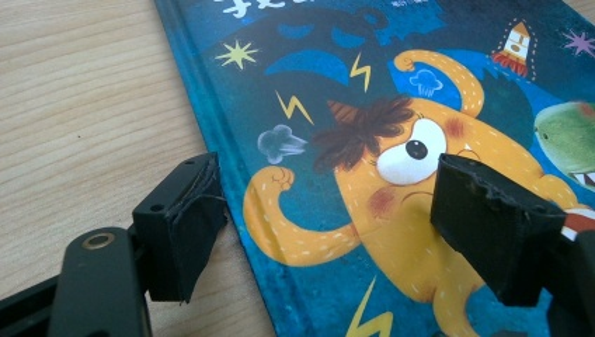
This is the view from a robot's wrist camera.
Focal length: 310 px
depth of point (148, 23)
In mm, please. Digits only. 144
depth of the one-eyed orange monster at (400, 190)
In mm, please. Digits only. 99
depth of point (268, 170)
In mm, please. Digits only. 97
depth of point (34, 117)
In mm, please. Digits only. 117
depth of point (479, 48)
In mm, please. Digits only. 148
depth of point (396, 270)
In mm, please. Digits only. 89
